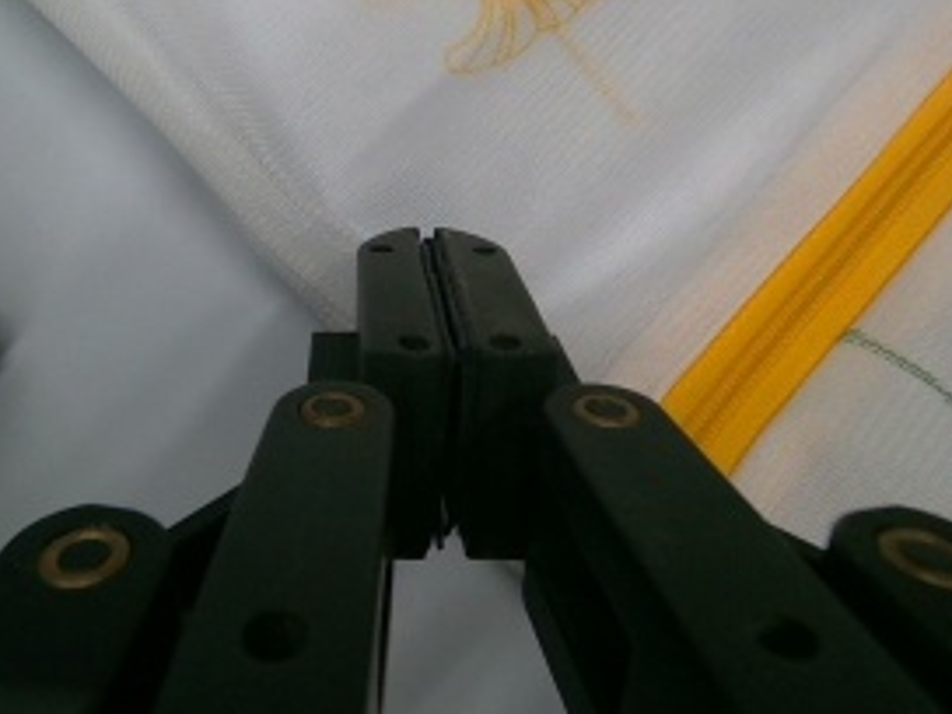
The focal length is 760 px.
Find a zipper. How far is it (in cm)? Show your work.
Pixel: (894, 190)
Endpoints: (880, 156), (948, 212)
Size in pixels = √((948 - 880)² + (212 - 156)²) = 88 px
Actual size ≈ 1.3 cm
Depth = focal length × actual size / size in pixels = 760 × 1.3 / 88 = 11.2 cm
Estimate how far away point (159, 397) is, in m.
0.12
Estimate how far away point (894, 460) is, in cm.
10.0
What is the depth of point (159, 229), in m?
0.12
